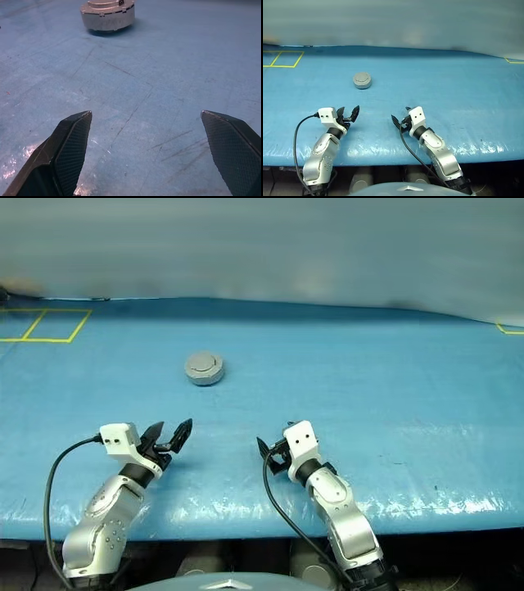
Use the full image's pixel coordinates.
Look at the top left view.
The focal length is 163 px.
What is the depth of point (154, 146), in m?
0.130
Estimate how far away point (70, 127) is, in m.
0.076
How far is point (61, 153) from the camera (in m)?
0.064
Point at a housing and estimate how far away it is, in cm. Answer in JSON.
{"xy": [107, 16], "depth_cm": 25.9}
